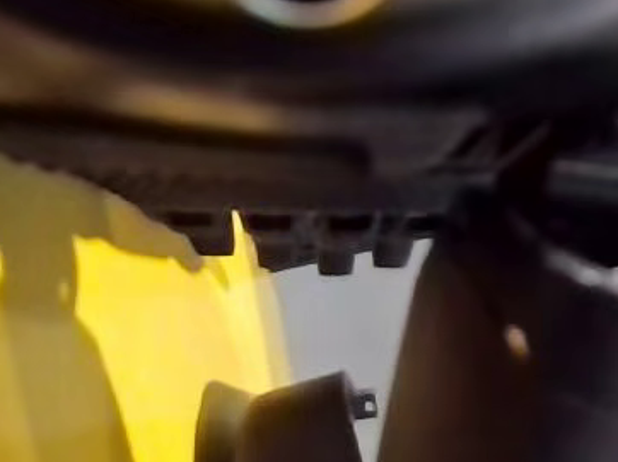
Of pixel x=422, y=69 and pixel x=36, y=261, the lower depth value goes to pixel x=422, y=69.
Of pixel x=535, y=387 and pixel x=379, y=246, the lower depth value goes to pixel x=535, y=387.
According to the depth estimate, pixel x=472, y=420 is 5.4 cm from the camera.
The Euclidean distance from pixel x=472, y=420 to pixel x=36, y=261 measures 7.9 cm.
